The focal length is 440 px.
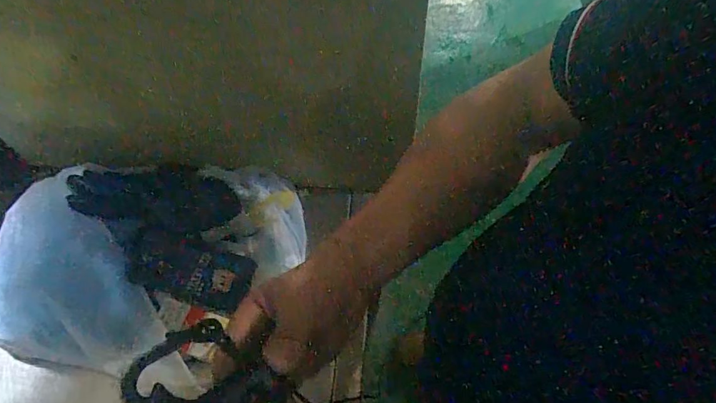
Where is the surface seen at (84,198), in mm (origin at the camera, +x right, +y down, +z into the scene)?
(-379, -5, 584)

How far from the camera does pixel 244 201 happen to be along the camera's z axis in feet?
2.113

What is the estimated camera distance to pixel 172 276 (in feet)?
1.919

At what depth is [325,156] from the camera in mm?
662

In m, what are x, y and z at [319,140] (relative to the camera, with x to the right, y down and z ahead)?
(-0.059, -0.090, 0.637)

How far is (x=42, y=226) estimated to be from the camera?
0.531 meters

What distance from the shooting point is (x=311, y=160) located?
0.662 m

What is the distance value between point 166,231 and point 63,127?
0.670 feet

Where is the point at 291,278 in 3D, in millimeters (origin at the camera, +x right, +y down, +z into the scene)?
(-95, 106, 600)

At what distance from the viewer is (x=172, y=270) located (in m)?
0.589

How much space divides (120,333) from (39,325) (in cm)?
9.0

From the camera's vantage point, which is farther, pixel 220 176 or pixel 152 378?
pixel 220 176

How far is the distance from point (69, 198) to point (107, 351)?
213mm

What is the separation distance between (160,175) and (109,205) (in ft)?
0.261

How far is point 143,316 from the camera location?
0.546 metres

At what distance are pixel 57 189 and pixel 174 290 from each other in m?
0.211

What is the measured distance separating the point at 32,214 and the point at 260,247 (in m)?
0.290

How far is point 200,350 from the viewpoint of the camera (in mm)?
549

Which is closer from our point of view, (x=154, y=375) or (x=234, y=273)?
(x=154, y=375)

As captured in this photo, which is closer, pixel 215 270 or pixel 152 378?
pixel 152 378

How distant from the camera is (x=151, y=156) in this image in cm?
63.1
